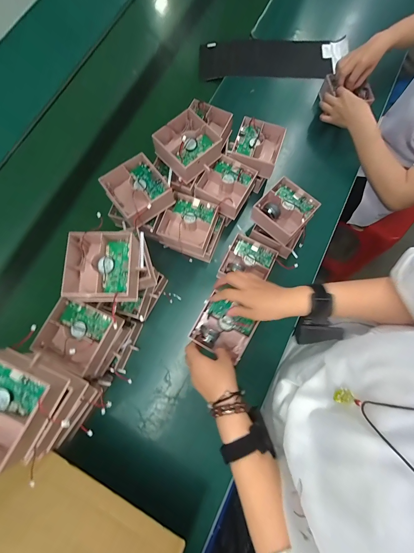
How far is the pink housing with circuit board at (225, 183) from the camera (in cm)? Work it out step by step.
Edges: (247, 166), (220, 213)
Physical size: about 11.9 cm
Apparent size = sqrt((247 - 220)^2 + (213 - 166)^2) = 54 px
Focal length: about 250 px
Depth = focal length * physical size / apparent size = 250 * 11.9 / 54 = 55.1 cm
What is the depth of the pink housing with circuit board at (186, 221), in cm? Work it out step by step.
Edges: (197, 198), (177, 251)
Physical size: about 12.0 cm
Apparent size = sqrt((197 - 177)^2 + (251 - 198)^2) = 57 px
Depth = focal length * physical size / apparent size = 250 * 12.0 / 57 = 52.6 cm
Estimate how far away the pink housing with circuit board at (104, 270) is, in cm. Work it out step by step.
Edges: (63, 268), (139, 268)
Physical size: about 12.5 cm
Apparent size = 139 - 63 = 76 px
Depth = focal length * physical size / apparent size = 250 * 12.5 / 76 = 41.1 cm
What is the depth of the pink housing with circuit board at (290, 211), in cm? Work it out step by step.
Edges: (301, 188), (266, 232)
Physical size: about 12.2 cm
Apparent size = sqrt((301 - 266)^2 + (232 - 188)^2) = 56 px
Depth = focal length * physical size / apparent size = 250 * 12.2 / 56 = 54.5 cm
